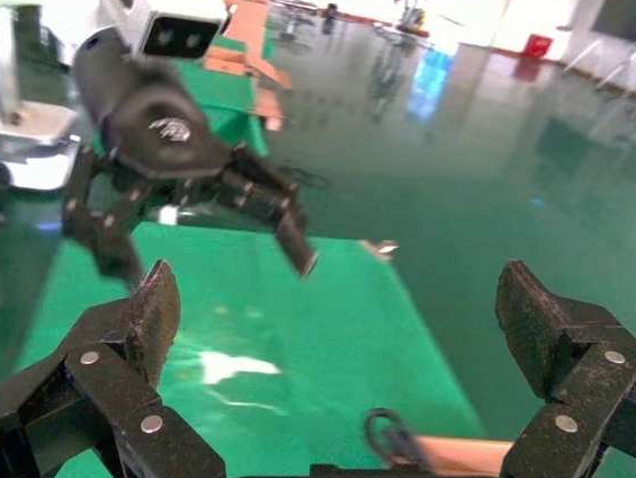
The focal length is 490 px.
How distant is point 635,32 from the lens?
6674 millimetres

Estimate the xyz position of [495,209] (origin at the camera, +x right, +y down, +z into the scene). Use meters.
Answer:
(1.080, -0.181, 3.016)

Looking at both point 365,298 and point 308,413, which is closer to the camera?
point 308,413

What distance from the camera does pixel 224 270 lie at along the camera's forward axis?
2.662 ft

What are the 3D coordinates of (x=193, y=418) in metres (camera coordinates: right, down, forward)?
(-0.146, 0.210, 0.566)

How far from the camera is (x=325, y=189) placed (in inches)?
107.56

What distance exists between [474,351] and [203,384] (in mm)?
1467

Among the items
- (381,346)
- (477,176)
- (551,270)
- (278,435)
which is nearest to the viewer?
(278,435)

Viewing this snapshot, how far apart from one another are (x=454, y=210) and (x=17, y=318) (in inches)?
89.78

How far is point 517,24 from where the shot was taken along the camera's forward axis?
23.564ft

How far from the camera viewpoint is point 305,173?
2854 millimetres

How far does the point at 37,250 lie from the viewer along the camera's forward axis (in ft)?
5.352

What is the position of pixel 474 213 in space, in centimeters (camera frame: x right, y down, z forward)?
(91.7, -14.8, 291.1)

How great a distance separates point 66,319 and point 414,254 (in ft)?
6.231

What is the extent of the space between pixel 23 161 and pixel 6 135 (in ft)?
0.363

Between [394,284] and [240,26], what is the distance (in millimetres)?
2690

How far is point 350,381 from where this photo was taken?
669 millimetres

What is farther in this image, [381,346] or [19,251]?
[19,251]

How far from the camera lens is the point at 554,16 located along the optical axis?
23.485 feet

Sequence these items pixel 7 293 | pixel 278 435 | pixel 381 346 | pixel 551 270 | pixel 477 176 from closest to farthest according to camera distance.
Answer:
pixel 278 435, pixel 381 346, pixel 7 293, pixel 551 270, pixel 477 176

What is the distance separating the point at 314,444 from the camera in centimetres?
57.4

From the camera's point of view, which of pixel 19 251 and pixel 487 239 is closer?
pixel 19 251

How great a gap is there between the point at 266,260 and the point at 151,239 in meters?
0.201
